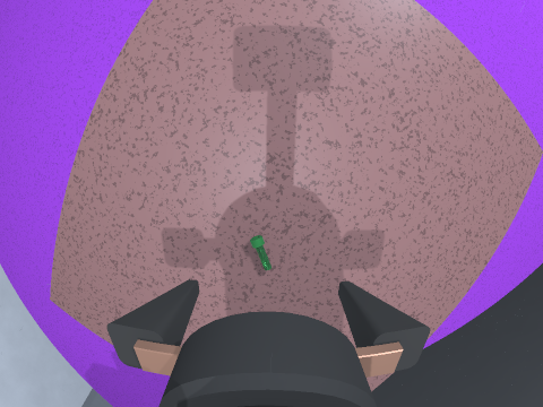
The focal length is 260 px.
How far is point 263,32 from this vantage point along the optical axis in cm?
15.2

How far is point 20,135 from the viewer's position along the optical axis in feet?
0.540

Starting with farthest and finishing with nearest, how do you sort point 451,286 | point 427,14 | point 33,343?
1. point 33,343
2. point 451,286
3. point 427,14

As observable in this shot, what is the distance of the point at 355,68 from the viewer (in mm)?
158

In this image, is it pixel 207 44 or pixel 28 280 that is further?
pixel 28 280

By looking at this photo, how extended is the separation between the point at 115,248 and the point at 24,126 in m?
0.157

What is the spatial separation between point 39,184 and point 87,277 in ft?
0.331

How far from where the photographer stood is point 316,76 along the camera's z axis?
160 millimetres

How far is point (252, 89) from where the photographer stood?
162mm

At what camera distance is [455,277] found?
0.661 feet

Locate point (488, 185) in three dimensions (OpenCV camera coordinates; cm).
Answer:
(19.6, -1.6, 17.9)

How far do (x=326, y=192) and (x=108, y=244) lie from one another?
0.183m

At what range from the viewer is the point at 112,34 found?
0.148 m

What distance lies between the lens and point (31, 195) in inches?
7.07

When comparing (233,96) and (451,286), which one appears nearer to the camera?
(233,96)

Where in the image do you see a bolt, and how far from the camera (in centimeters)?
[260, 251], 18.4 centimeters

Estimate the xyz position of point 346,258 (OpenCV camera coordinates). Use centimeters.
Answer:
(5.8, 4.2, 19.3)

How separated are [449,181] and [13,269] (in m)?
0.477
